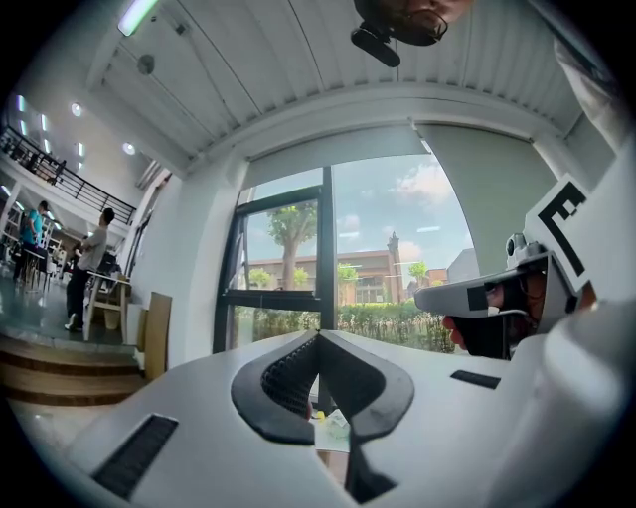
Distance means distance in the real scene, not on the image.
The spot at pixel 234,327 is how far from the spot at pixel 377,160? Around 187 cm, point to point.
Is the spot at pixel 222,181 in excess of 87 cm from the lens? Write 1 for yes and 0 for no. 1
Please report the distance between the lens and the spot at pixel 246,231. 134 cm, roughly.
